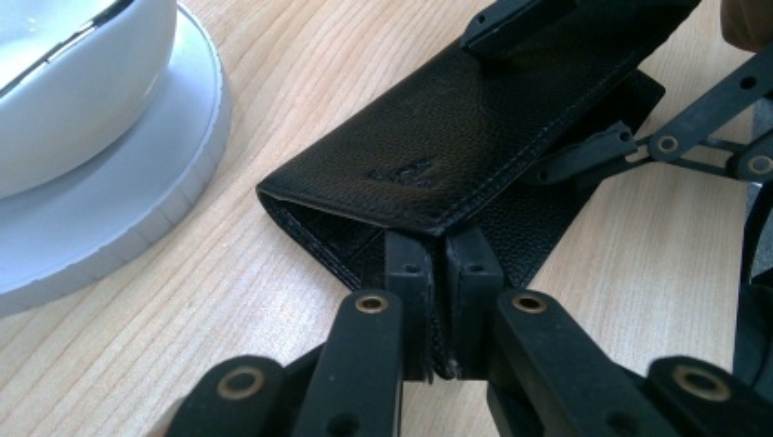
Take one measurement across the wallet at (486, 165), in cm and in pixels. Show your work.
Physical span ≈ 14.3 cm
Edges: (335, 274), (672, 32)
Span in the image = √((672 - 335)² + (274 - 32)²) = 415 px
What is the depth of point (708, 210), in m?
0.187
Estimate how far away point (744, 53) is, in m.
0.246
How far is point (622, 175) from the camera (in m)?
0.190
